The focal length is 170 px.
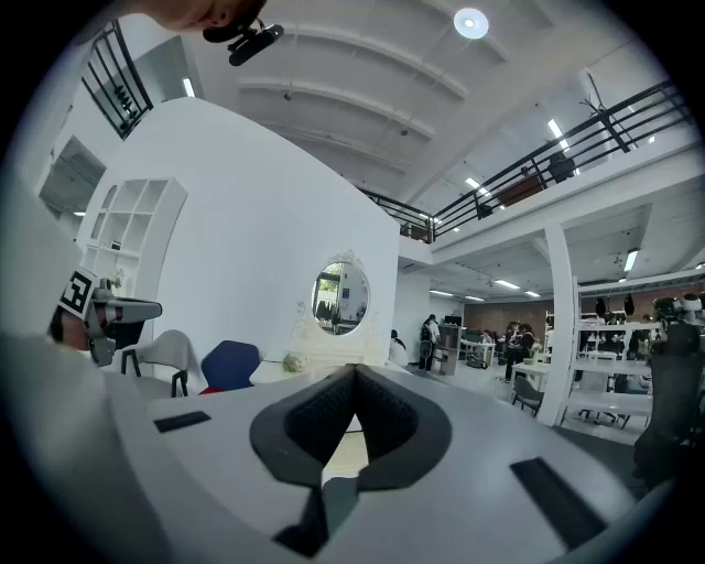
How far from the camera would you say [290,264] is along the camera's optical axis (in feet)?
3.815

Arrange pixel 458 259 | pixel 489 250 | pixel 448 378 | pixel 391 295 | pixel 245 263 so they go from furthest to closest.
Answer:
1. pixel 448 378
2. pixel 458 259
3. pixel 489 250
4. pixel 391 295
5. pixel 245 263

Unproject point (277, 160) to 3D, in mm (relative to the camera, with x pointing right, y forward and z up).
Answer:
(-695, 1203, 1078)

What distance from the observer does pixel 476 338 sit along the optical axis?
4.776 m

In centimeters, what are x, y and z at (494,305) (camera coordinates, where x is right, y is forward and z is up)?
(537.1, 528.3, -94.5)

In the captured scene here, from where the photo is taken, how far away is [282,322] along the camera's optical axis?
1.106 metres

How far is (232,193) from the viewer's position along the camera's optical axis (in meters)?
1.047

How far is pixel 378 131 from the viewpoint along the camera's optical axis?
3776mm

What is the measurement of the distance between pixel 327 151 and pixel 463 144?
400.4 cm

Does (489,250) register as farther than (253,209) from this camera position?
Yes

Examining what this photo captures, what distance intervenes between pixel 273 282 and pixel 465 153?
188.17 inches

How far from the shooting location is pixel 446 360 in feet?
12.851

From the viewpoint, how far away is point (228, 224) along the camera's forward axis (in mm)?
1024

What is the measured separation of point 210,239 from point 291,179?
2.651ft

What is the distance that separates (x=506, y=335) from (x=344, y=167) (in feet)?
27.250

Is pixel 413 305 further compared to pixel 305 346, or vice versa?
pixel 413 305

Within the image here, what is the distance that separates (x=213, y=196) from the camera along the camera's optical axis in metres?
0.986

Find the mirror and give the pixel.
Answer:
(338, 295)
